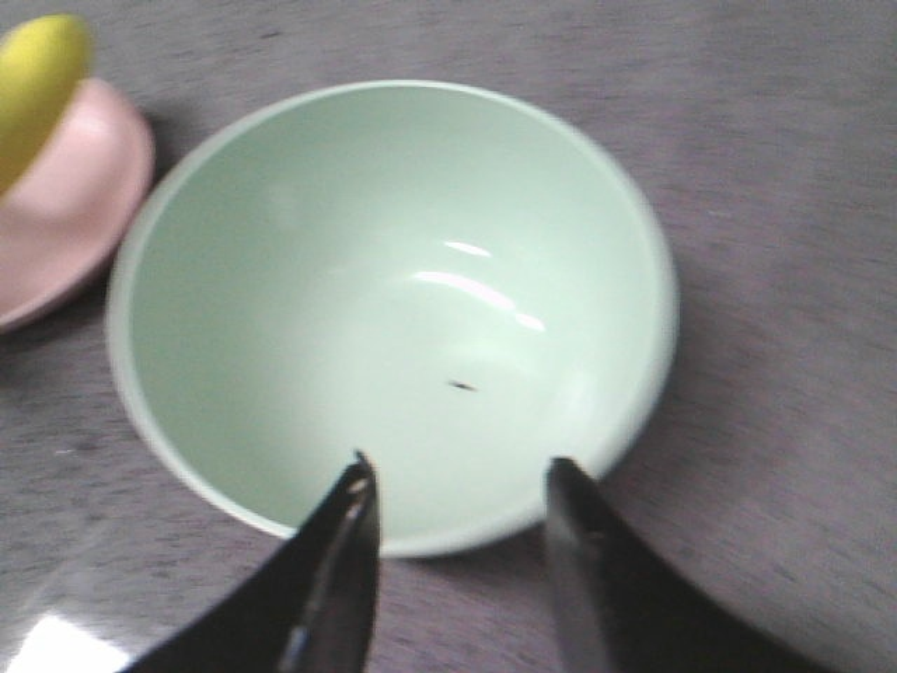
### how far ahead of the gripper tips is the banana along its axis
Something like 213 mm.

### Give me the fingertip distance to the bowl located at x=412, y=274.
The fingertips are 230 mm from the bowl located at x=412, y=274.

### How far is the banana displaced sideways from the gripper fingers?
Something like 168 mm left.

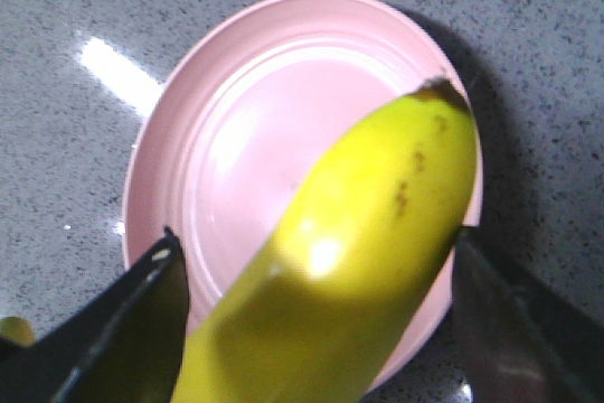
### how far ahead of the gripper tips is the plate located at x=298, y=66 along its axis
Something like 188 mm.

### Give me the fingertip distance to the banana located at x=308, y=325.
The fingertips are 12 mm from the banana located at x=308, y=325.

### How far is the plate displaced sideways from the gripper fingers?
Something like 4 mm left.

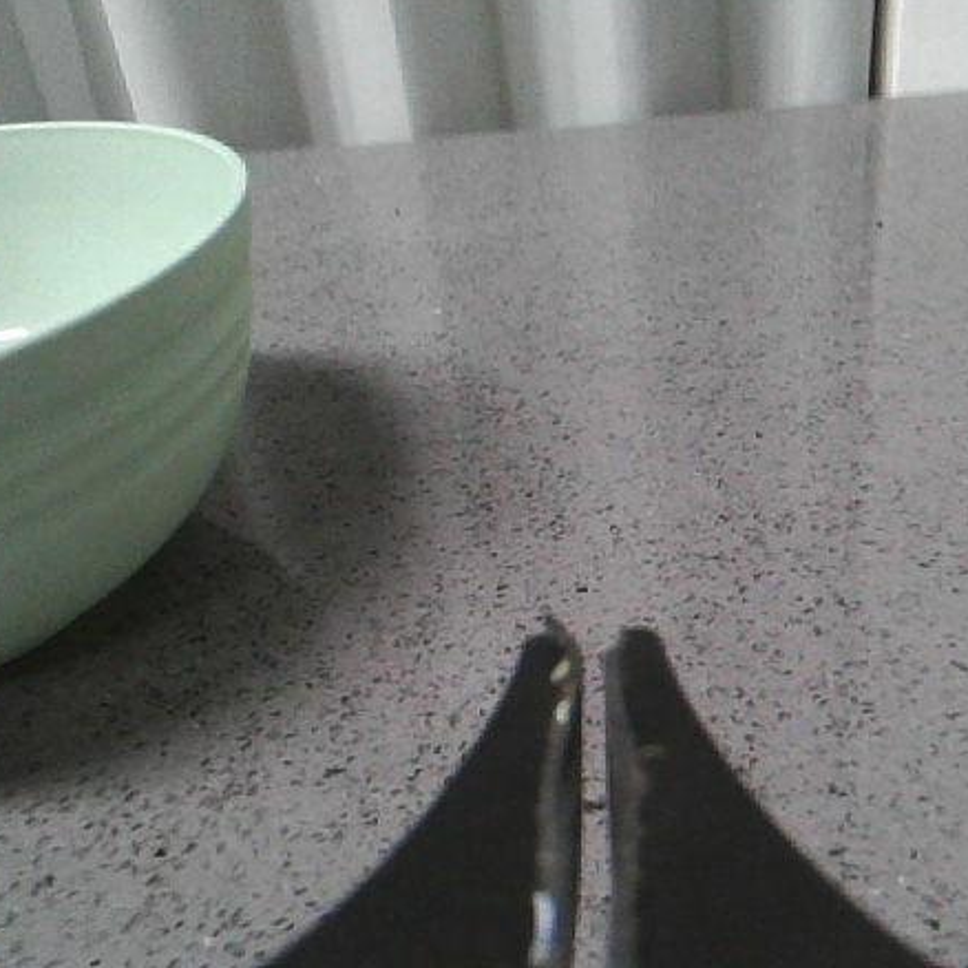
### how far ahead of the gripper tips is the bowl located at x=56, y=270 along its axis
Something like 236 mm.

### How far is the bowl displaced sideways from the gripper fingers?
Something like 159 mm left.

